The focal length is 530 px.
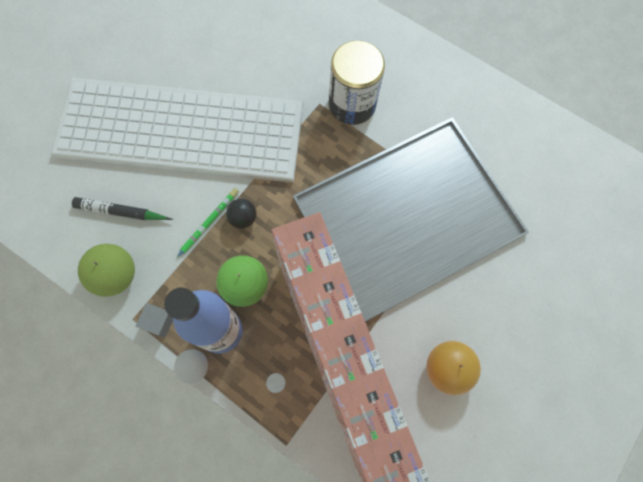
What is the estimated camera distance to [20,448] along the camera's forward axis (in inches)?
60.71

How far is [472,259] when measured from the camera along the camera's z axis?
0.749 m

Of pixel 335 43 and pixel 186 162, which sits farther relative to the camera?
pixel 335 43

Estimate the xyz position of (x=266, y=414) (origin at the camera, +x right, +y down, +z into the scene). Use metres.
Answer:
(-0.072, 0.227, 0.689)

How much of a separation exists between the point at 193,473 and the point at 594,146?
4.431ft

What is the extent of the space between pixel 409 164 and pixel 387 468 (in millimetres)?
442

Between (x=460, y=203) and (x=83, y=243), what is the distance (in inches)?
21.50

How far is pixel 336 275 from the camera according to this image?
560mm

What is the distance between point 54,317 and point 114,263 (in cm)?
114.4

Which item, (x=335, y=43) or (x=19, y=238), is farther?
(x=335, y=43)

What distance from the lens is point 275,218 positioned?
76.4cm

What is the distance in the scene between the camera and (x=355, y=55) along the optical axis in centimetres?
71.5

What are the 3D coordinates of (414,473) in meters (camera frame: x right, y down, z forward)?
(0.089, 0.224, 0.507)

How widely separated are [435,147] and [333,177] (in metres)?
0.163

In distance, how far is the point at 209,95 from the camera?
0.803m

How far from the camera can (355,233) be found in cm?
75.7

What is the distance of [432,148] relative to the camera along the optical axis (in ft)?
2.613

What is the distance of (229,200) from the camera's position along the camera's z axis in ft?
2.504

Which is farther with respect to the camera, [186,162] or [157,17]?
[157,17]

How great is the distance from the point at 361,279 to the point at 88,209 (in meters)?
0.401

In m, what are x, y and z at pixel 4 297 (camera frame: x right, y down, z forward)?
(-1.002, 0.179, 1.664)
